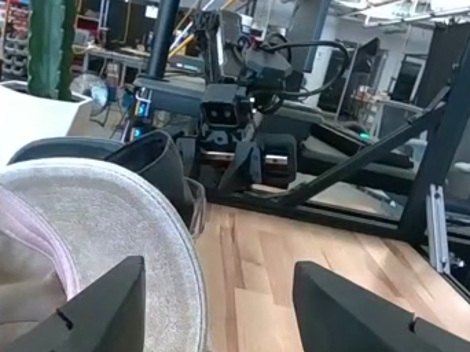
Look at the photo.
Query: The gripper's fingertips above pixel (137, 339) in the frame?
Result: yes
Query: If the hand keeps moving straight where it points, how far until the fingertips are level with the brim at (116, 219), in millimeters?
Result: 98
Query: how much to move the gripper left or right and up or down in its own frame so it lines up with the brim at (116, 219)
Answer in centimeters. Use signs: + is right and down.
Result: -4.3, 2.5
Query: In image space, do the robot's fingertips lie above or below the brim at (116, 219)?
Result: below
